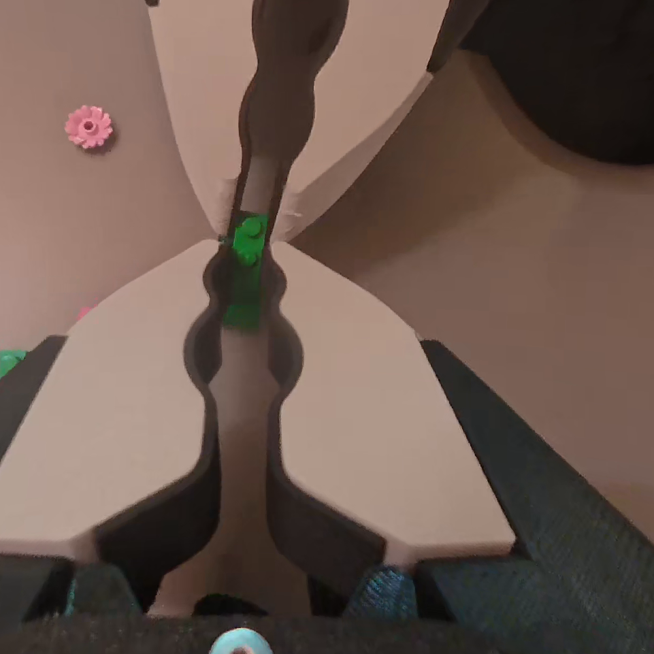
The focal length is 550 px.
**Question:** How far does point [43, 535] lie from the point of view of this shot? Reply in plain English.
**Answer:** Roughly 61 millimetres from the viewpoint.

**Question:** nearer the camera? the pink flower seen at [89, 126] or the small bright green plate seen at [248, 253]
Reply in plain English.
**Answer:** The small bright green plate.

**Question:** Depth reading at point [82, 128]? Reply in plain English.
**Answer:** Close to 167 millimetres.

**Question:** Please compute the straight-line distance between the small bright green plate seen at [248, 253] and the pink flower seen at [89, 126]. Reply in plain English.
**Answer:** Approximately 81 millimetres.

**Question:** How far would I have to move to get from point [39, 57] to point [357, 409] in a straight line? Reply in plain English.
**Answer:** Estimated: 174 millimetres.

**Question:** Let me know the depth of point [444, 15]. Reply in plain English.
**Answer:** It's roughly 119 millimetres from the lens.

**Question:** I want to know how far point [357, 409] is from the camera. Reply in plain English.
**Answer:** Somewhere near 84 millimetres.

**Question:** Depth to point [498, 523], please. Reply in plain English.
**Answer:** It's 71 millimetres away.

